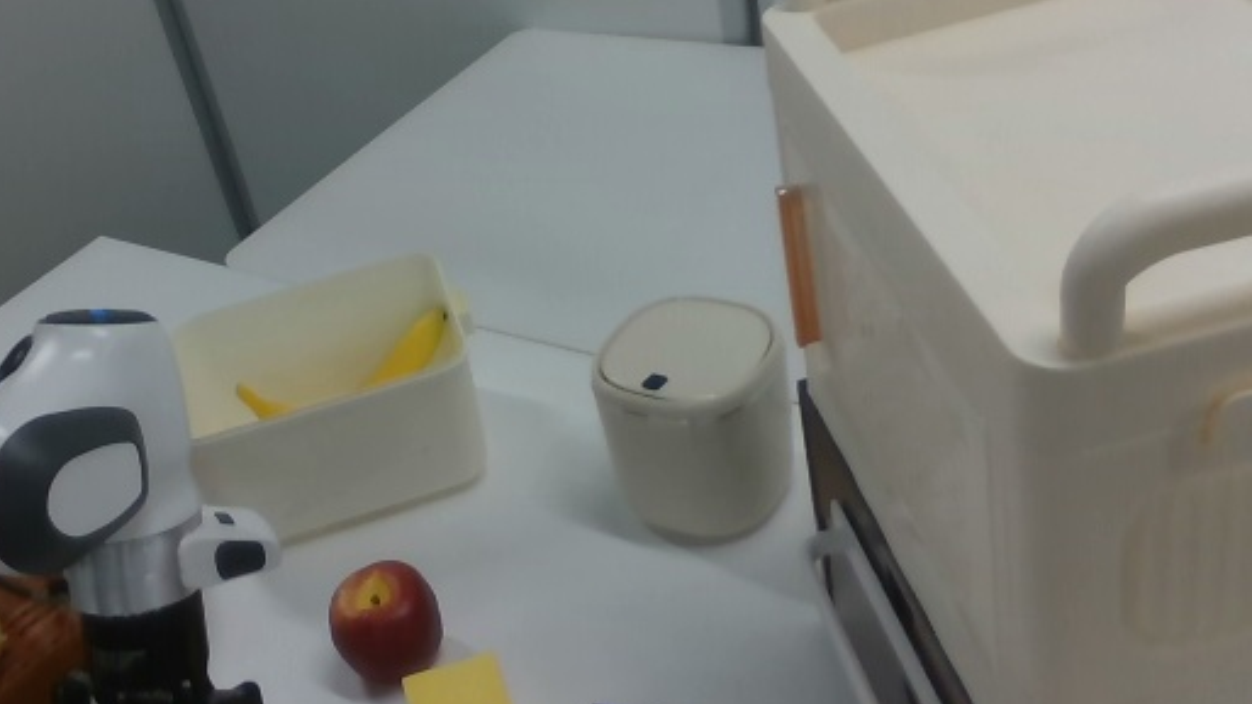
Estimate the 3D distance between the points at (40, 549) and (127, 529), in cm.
8.6
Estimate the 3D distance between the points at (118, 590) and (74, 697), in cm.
12.7
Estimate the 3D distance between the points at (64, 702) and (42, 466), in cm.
24.7
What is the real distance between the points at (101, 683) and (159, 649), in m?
0.045
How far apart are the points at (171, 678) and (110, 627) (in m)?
0.050
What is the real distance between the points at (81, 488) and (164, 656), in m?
0.154
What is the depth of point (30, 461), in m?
0.786
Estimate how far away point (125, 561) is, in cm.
87.9
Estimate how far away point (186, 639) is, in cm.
91.7
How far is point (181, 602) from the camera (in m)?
0.925
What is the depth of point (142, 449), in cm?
86.9
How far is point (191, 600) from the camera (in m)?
0.927
